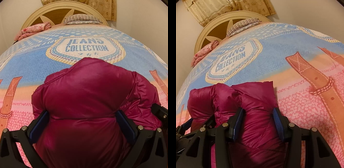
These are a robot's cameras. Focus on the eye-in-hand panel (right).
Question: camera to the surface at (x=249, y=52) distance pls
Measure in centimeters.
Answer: 31.1 cm

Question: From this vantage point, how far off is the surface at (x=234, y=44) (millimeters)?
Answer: 518 mm

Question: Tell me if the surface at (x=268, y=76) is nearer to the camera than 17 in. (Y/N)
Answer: Y

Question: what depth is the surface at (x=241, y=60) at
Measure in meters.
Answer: 0.290 m

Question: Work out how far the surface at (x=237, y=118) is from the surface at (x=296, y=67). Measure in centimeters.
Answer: 15.9 cm

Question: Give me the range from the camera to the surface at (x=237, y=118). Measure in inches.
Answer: 3.4 in

